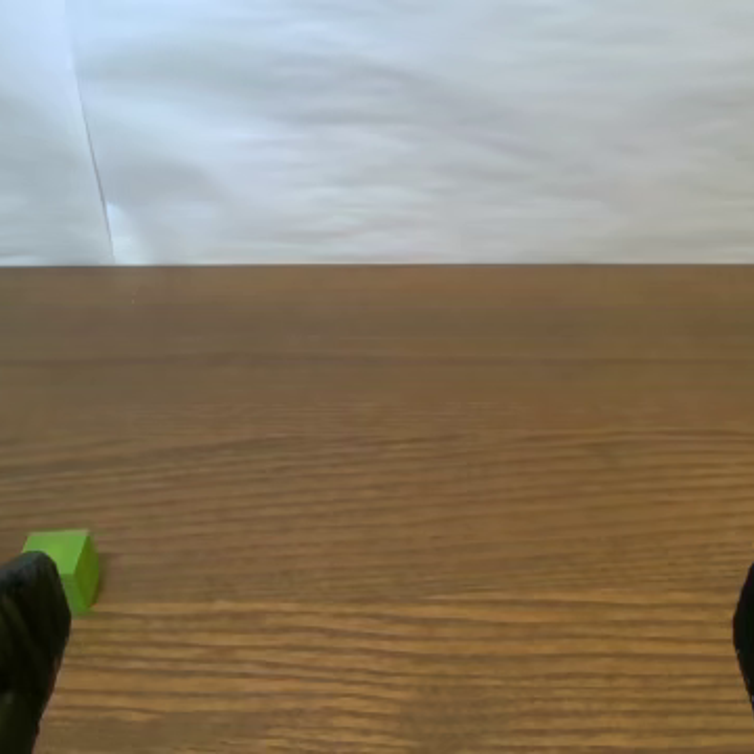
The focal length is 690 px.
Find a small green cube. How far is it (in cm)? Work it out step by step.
Pixel: (68, 545)
Endpoints: (49, 533), (96, 592)
Size in pixels = sqrt((96 - 49)**2 + (592 - 533)**2) = 75 px
True size ~ 3.4 cm
Depth = focal length * true size / size in pixels = 690 * 3.4 / 75 = 31.3 cm
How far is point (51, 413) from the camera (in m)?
0.426
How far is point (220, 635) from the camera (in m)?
0.293
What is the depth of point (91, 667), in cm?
27.9
